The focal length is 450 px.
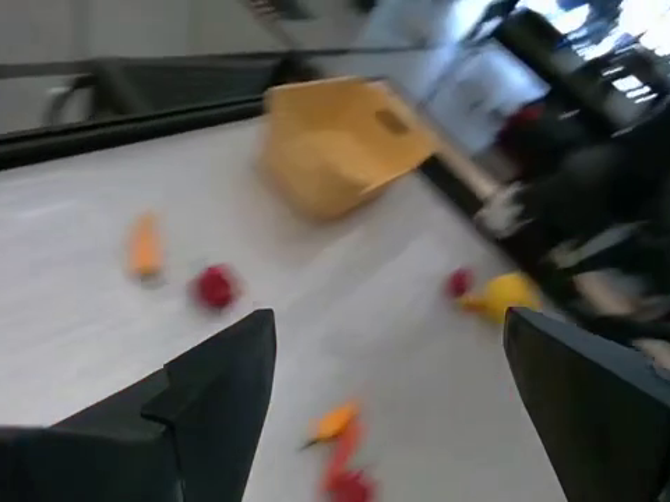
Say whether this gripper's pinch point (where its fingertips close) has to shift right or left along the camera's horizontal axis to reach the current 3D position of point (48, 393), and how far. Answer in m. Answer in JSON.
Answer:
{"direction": "left", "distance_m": 0.187}

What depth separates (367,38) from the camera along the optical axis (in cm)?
348.2

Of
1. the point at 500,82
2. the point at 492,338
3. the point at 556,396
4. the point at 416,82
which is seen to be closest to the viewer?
the point at 556,396

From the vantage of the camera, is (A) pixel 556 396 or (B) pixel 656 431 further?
(A) pixel 556 396

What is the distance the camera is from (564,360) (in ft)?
0.260

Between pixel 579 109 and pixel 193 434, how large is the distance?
129.7 cm

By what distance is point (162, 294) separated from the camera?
355 millimetres

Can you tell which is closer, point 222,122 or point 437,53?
point 222,122

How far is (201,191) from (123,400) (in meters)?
0.401

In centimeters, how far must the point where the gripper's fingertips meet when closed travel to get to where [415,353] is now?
35.3

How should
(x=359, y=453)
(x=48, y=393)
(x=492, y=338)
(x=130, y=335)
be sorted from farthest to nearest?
(x=492, y=338) → (x=359, y=453) → (x=130, y=335) → (x=48, y=393)

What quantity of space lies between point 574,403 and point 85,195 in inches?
15.57

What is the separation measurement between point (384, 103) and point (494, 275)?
0.899 feet

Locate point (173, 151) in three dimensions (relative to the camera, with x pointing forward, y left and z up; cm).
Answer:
(45.8, 16.2, 10.0)

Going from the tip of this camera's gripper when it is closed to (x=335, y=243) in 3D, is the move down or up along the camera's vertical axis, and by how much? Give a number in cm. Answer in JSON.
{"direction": "up", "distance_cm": 2.8}

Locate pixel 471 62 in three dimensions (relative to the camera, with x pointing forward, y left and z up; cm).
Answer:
(378.3, -114.7, 159.2)

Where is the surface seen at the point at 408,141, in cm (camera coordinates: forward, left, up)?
(59.3, -9.6, 14.4)

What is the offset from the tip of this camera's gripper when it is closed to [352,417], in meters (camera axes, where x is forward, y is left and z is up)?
(0.251, -0.001, -0.113)

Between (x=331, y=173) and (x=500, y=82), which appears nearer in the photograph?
(x=331, y=173)

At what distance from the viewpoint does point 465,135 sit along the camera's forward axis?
122.62 inches

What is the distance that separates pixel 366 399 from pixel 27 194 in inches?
12.45

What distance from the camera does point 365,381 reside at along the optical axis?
0.397 meters

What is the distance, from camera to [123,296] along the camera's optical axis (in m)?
0.338

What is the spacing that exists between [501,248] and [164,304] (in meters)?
0.490

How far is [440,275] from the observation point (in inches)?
21.63

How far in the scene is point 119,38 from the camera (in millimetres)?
1931

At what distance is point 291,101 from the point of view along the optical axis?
0.503 m
